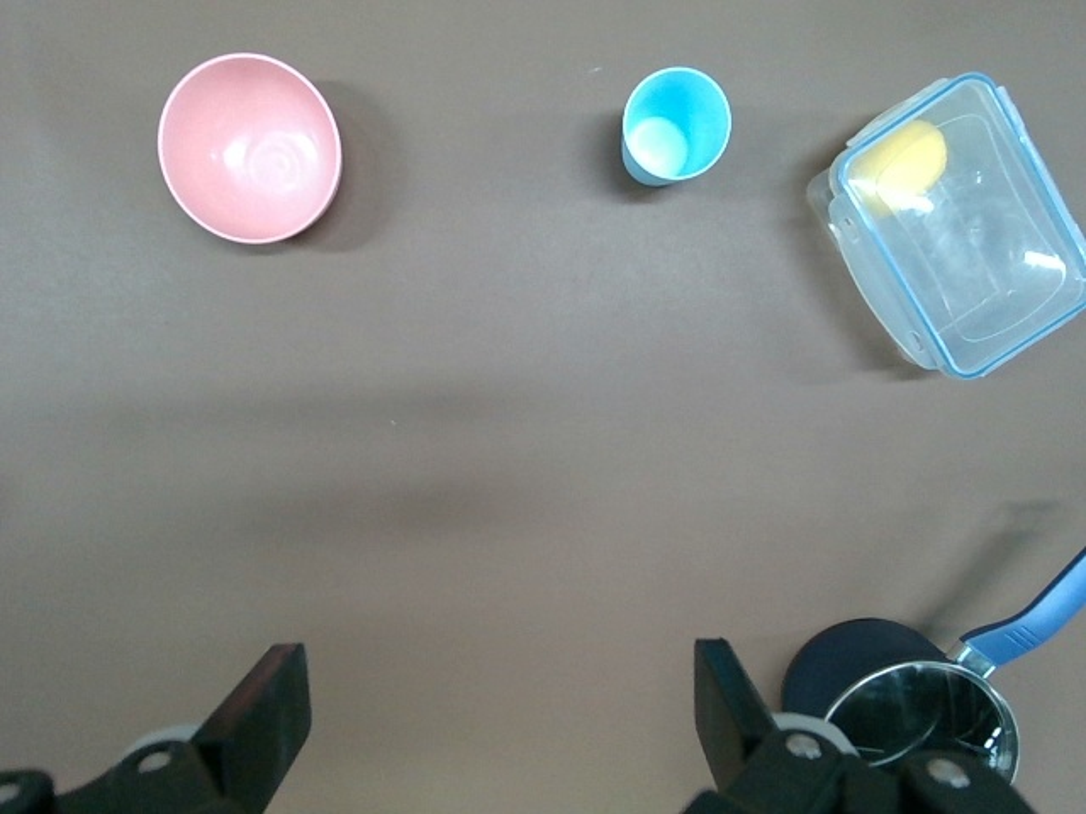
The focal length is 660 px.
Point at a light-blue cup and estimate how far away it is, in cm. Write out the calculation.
Pixel: (676, 119)
Endpoints: (676, 66), (676, 180)
Span in pixels = 180 - 66 = 114 px
True span: about 9.0 cm
Distance from the camera = focal length * true span / span in pixels = 660 * 9.0 / 114 = 52.1 cm
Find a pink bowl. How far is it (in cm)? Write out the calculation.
Pixel: (250, 153)
Endpoints: (186, 211), (313, 84)
Span in pixels = sqrt((313 - 186)^2 + (211 - 84)^2) = 180 px
True span: about 13.5 cm
Distance from the camera = focal length * true span / span in pixels = 660 * 13.5 / 180 = 49.5 cm
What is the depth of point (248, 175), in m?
0.520
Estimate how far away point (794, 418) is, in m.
0.571
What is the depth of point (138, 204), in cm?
53.2
